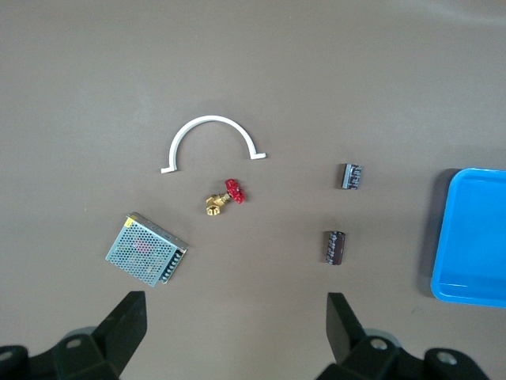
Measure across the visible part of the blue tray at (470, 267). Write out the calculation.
True size ≈ 26.4 cm
Edge pixels: (468, 169), (468, 303)
Size in the image = 303 − 169 = 134 px
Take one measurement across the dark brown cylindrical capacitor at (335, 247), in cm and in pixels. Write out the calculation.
True size ≈ 6.7 cm
Edge pixels: (333, 264), (338, 231)
Size in the image = √((338 − 333)² + (264 − 231)²) = 33 px
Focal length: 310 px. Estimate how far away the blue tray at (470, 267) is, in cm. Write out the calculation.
Depth = focal length × true size ÷ size in the image = 310 × 26.4 ÷ 134 = 61.1 cm
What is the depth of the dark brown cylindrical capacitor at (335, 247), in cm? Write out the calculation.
Depth = focal length × true size ÷ size in the image = 310 × 6.7 ÷ 33 = 62.9 cm
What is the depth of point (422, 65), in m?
0.566
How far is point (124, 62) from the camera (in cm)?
57.5
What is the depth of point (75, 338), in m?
0.105
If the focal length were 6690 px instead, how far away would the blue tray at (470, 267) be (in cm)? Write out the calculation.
Depth = focal length × true size ÷ size in the image = 6690 × 26.4 ÷ 134 = 1318.0 cm
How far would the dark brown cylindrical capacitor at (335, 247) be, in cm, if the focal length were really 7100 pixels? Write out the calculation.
Depth = focal length × true size ÷ size in the image = 7100 × 6.7 ÷ 33 = 1441.5 cm
